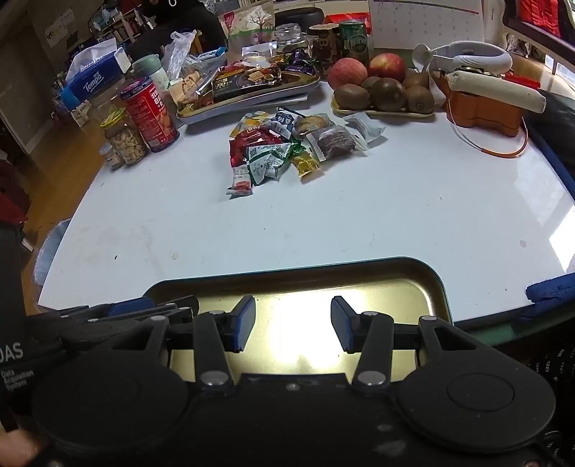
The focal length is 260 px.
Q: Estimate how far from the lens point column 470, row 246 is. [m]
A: 0.255m
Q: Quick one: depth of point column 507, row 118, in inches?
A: 12.7in
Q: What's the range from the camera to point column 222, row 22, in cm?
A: 59.7cm
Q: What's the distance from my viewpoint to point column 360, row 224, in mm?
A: 302mm
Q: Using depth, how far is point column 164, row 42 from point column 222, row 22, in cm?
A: 109.1cm
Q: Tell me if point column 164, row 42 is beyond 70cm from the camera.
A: yep
